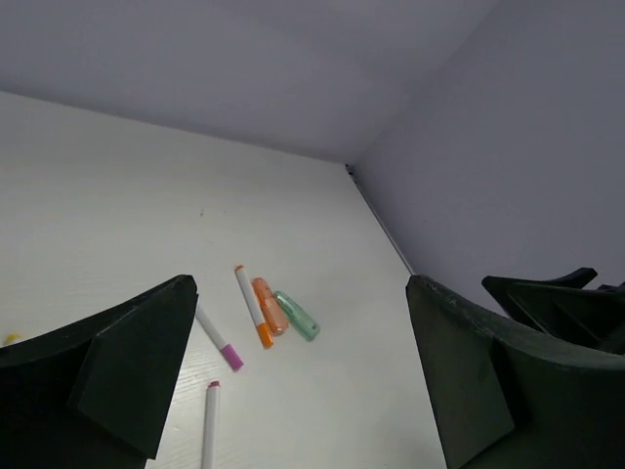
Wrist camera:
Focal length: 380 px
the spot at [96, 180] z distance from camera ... 49.8 centimeters.
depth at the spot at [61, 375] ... 7.1 centimeters.
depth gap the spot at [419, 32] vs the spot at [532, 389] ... 66.7 centimeters.
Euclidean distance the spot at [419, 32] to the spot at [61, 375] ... 82.4 centimeters.
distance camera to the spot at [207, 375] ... 42.2 centimeters.
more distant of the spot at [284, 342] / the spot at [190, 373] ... The spot at [284, 342].
